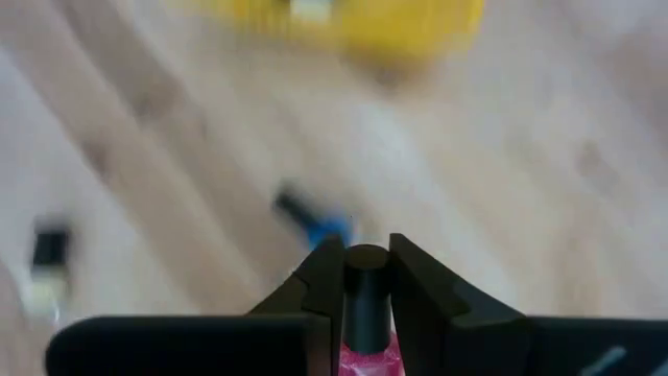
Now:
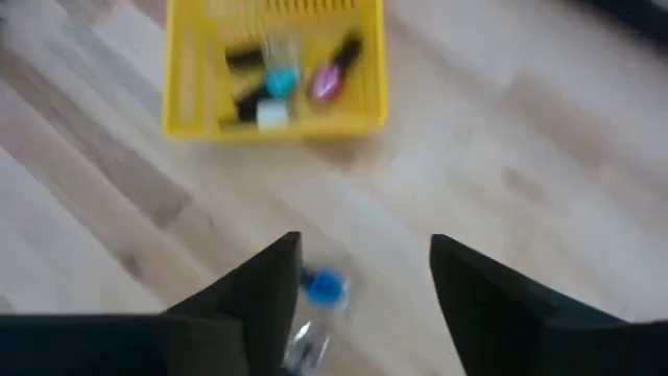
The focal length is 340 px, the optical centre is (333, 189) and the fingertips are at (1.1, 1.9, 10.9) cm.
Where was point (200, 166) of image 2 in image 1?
[202, 53]
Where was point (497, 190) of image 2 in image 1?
[564, 169]
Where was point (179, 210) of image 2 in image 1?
[166, 104]
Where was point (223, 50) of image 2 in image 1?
out of view
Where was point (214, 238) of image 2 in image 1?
[204, 147]
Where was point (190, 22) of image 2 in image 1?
out of view
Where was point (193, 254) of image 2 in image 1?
[175, 162]
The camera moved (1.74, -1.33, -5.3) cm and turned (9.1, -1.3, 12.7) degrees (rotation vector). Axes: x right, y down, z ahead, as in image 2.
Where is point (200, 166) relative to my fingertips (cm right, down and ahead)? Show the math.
Match in image 1: (202, 53)
Lens distortion: small
Corrected for the turn = (202, 53) rotated by (-9.1, 1.3, -12.7) degrees = (196, 142)
Disparity in y = 142 - 166 = -24 px
Pixels from centre = 142 - 189 = -47 px
Depth = (focal length * move down - pixels from centre * move ahead) / disparity = (340 * (-1.33) - (-47) * (-5.3)) / (-24) = (-452.2 - 249.1) / (-24) = -701.3 / (-24) = 29.2 cm
Right of the camera = (x - centre x) * depth / focal length = (200 - 333) * 29.2 / 340 = -11.4 cm
Down from the camera = (y - centre y) * depth / focal length = (166 - 189) * 29.2 / 340 = -2.0 cm
From the fingertips = (right, down, depth) - fingertips = (-11.4, -2.0, 29.2) - (1.1, 1.9, 10.9) = (-12.5, -3.9, 18.3) cm
Between the fingers? no
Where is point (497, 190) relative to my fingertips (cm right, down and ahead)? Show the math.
Match in image 1: (564, 169)
Lens distortion: small
Corrected for the turn = (564, 169) rotated by (-9.1, 1.3, -12.7) degrees = (569, 171)
Disparity in x = 569 - 497 = 72 px
Pixels from centre = 569 - 333 = 236 px
Depth = (focal length * move right - pixels from centre * move ahead) / disparity = (340 * 1.74 - 236 * (-5.3)) / 72 = (591.6 - (-1250.8)) / 72 = 1842.4 / 72 = 25.6 cm
Right of the camera = (x - centre x) * depth / focal length = (497 - 333) * 25.6 / 340 = 12.3 cm
Down from the camera = (y - centre y) * depth / focal length = (190 - 189) * 25.6 / 340 = 0.1 cm
From the fingertips = (right, down, depth) - fingertips = (12.3, 0.1, 25.6) - (1.1, 1.9, 10.9) = (11.2, -1.8, 14.7) cm
Between the fingers? no
